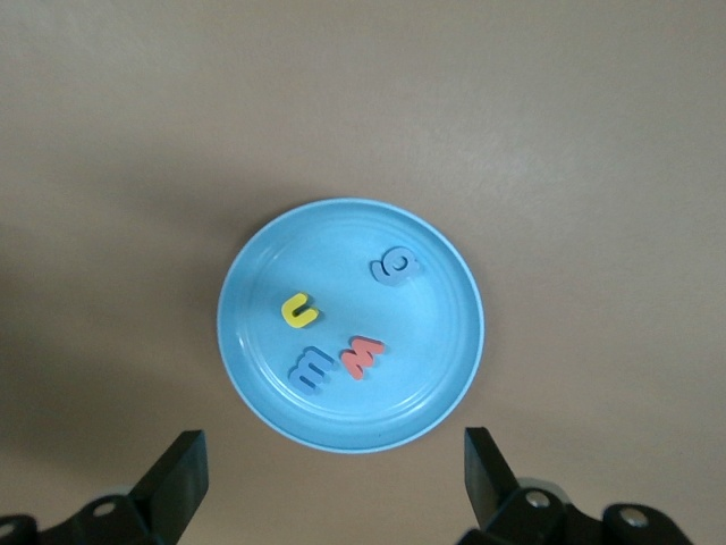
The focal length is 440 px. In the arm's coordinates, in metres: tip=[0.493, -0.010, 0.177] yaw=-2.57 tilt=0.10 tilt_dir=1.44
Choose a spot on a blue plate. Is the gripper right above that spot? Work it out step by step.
Blue plate: at (361, 379)
Going straight down, the gripper lands at: (364, 306)
Gap right in the picture ≈ -0.003 m
Gap up in the picture ≈ -0.058 m
Picture right, in the arm's axes = (cos(yaw), sin(yaw)) = (cos(-2.57), sin(-2.57)) = (-0.841, -0.541)
Picture up, in the arm's axes = (-sin(yaw), cos(yaw)) = (0.541, -0.841)
Move = gap right * picture right + gap up * picture up = -0.003 * (-0.841, -0.541) + (-0.058) * (0.541, -0.841) = (-0.029, 0.050) m
Target = tip + move = (0.493, -0.010) + (-0.029, 0.050) = (0.464, 0.040) m
Length of the move = sqrt((-0.029)^2 + 0.050^2) = 0.058 m
Lined up (within 0.02 m)? 0.058 >= 0.02, so no
